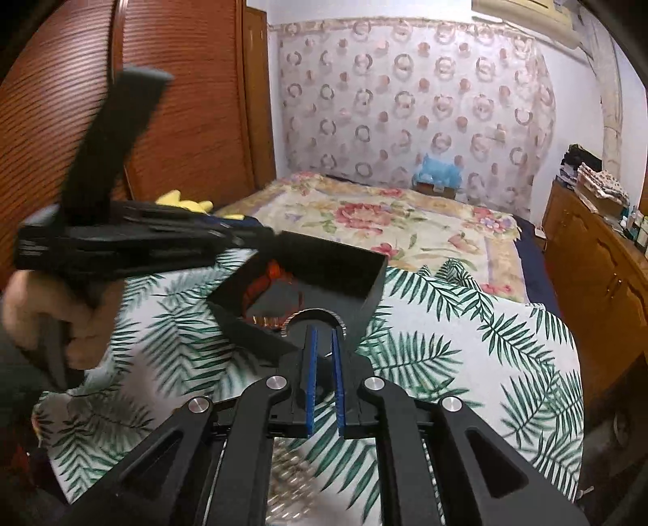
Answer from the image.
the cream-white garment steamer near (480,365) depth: Not in frame
camera range to the leaf cloth near (446,344): 21.8 centimetres
the surface at (366,246) depth estimate: 88.2 centimetres
